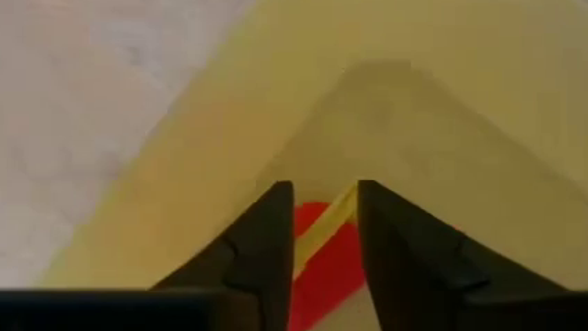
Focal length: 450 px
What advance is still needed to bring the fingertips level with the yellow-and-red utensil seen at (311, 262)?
Around 1.2 cm to go.
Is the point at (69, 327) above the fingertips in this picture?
No.
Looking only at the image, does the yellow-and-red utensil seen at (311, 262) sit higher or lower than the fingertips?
In the image, the yellow-and-red utensil seen at (311, 262) appears lower than the fingertips.
